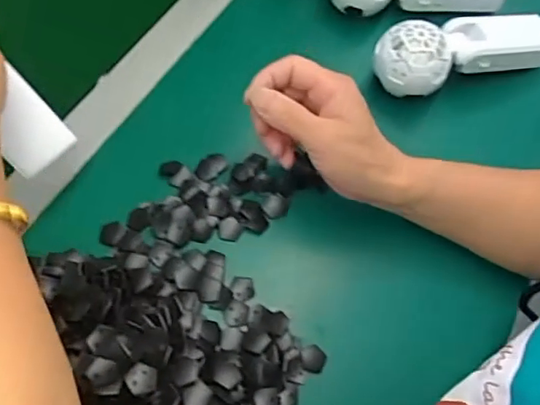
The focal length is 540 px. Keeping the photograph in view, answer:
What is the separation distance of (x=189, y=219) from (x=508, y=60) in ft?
1.052

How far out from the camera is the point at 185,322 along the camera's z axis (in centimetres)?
37.6

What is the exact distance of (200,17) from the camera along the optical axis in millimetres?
519

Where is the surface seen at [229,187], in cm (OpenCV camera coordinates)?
(-3.3, -1.2, 43.0)

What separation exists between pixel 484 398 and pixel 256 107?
0.226 metres

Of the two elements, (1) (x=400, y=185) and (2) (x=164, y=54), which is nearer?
(1) (x=400, y=185)

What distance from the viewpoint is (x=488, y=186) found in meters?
0.384

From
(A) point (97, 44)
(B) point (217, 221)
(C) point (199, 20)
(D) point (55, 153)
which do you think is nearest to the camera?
(D) point (55, 153)

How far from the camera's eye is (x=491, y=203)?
0.385 metres

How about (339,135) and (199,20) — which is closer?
(339,135)

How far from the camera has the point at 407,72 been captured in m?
0.453

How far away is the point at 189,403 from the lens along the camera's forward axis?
0.331 meters

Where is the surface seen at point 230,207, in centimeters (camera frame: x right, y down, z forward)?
(-3.1, 0.4, 41.7)

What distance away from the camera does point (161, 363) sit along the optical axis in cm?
33.9

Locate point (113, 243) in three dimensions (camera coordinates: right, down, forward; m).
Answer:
(-0.118, 0.031, 0.403)

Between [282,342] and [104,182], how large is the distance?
19.3 cm

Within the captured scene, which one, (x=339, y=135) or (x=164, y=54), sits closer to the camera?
(x=339, y=135)

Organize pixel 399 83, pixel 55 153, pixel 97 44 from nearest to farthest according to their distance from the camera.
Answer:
pixel 55 153 < pixel 399 83 < pixel 97 44

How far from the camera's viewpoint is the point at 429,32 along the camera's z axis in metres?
0.451

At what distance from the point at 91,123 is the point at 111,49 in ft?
0.788

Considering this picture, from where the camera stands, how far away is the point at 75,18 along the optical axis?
0.628m

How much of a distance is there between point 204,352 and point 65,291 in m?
0.103

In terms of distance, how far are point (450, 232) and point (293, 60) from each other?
0.559 ft
